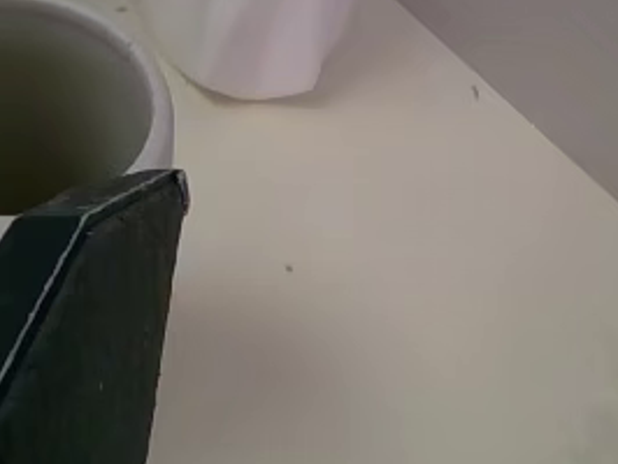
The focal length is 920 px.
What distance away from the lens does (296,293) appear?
326 millimetres

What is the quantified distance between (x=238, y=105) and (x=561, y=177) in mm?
144

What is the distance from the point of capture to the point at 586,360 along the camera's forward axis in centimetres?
34.6

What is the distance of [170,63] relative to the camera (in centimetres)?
35.8

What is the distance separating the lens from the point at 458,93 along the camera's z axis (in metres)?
0.40

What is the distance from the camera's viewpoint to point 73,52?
0.19 m

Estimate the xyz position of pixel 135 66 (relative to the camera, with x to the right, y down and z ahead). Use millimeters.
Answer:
(-34, -33, 185)

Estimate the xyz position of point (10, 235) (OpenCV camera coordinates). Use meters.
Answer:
(-0.024, 0.000, 0.079)

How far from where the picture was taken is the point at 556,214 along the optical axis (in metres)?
0.38

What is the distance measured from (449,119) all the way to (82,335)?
331 millimetres

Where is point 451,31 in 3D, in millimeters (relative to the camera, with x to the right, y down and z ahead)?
(68, -95, 423)

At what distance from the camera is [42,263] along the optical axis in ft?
0.24

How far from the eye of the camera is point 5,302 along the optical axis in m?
0.07

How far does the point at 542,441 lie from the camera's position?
1.059 ft
